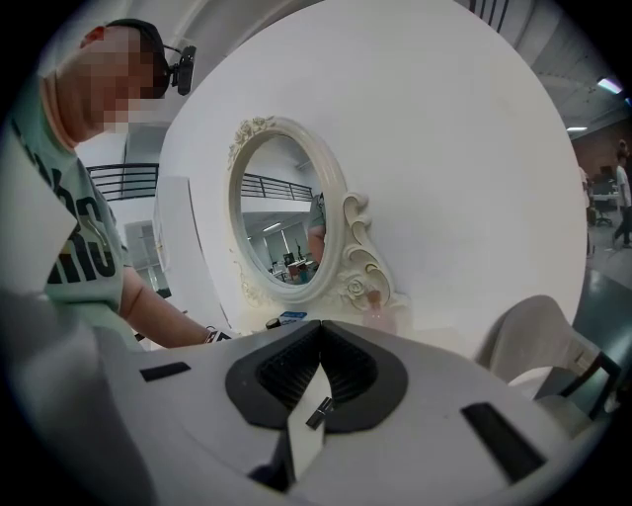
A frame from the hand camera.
**Question:** What is the distance between the camera and the point at 195,278? Answer in millimeters. A rough figure will do.
**Answer:** About 915 millimetres

**Question:** What is the distance between the camera and the point at 243,121? Answer in millimeters. A rough figure will do.
**Answer:** About 427 millimetres

**Question:** What is the distance between the camera and the point at 437,239? Answer in millimeters. A rough figure will do.
**Answer:** About 283 millimetres

**Question:** What is the distance between the camera and the point at 416,202? Answer in millimeters. A rough figure will do.
**Answer:** About 289 millimetres

